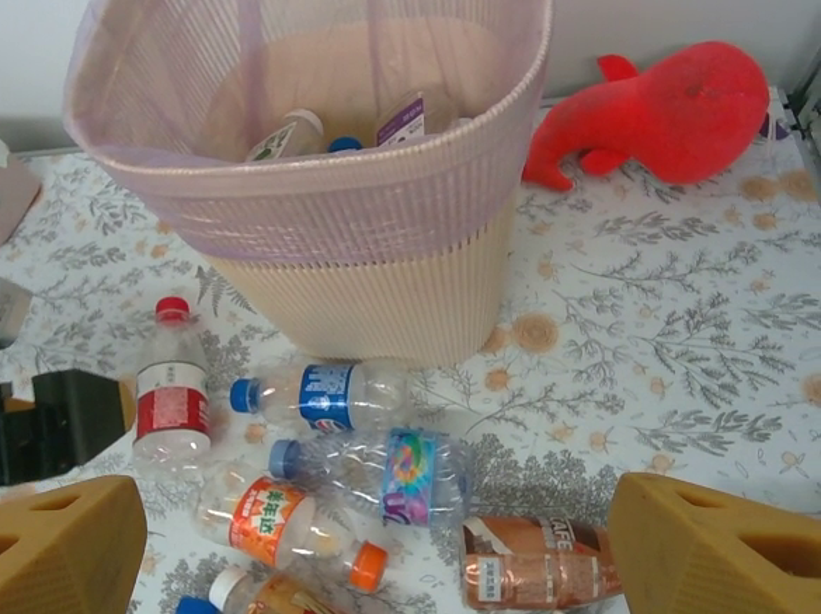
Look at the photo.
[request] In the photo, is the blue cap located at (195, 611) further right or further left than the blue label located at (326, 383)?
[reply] Left.
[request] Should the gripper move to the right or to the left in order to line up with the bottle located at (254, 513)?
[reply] Left.
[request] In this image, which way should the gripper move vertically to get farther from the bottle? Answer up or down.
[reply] Up.
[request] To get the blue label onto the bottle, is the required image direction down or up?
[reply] Down.
